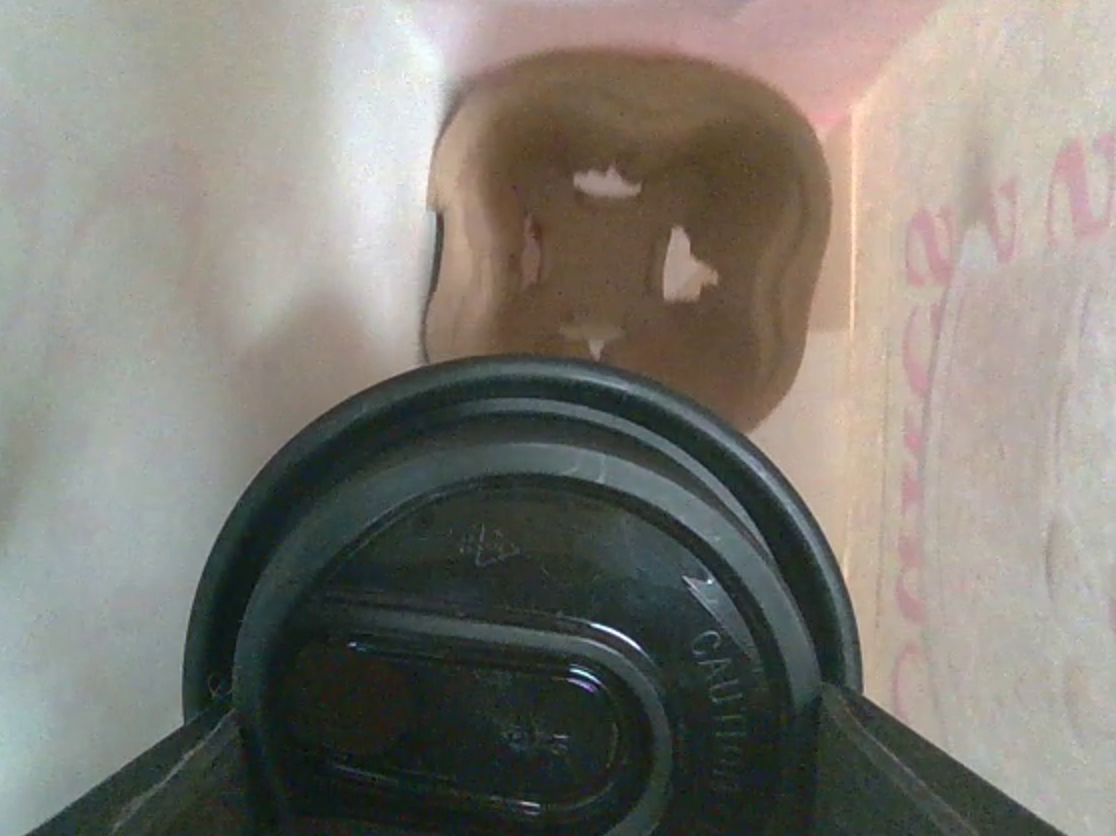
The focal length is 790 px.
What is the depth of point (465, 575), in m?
0.09
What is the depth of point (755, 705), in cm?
9.0
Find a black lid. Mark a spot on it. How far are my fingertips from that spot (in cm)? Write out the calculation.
Where the fingertips would meet: pixel (538, 727), depth ≈ 9.6 cm
Black lid: pixel (521, 621), depth ≈ 8.9 cm
Ahead = object depth - fingertip depth = 8.9 - 9.6 = -0.7 cm
Right of the fingertips ≈ -0.2 cm
Down from the fingertips ≈ -1.4 cm
Distance = sqrt(ahead^2 + right^2 + down^2) = sqrt((-0.7)^2 + (-0.2)^2 + (-1.4)^2) = 1.6 cm
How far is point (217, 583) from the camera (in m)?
0.10
